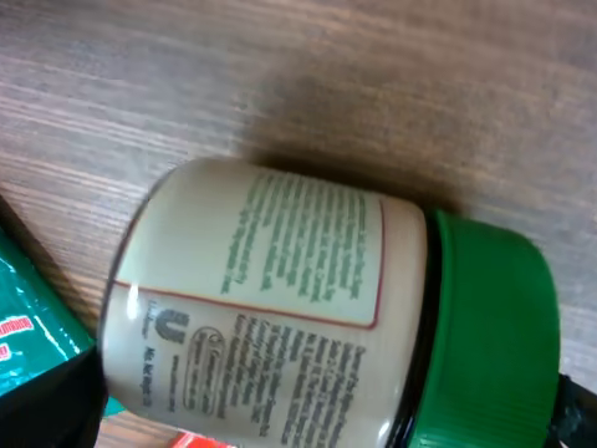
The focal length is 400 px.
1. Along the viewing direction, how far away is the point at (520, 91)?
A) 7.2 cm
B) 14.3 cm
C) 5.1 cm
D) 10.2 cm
D)
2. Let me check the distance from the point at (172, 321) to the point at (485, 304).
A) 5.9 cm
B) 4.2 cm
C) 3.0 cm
A)
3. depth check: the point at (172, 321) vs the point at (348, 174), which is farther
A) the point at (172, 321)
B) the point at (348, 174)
B)
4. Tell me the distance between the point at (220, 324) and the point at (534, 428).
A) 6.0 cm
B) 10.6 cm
A)
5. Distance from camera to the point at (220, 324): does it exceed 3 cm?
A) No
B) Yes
B)
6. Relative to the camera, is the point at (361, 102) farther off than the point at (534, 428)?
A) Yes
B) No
A)
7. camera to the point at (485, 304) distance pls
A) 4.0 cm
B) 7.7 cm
B)
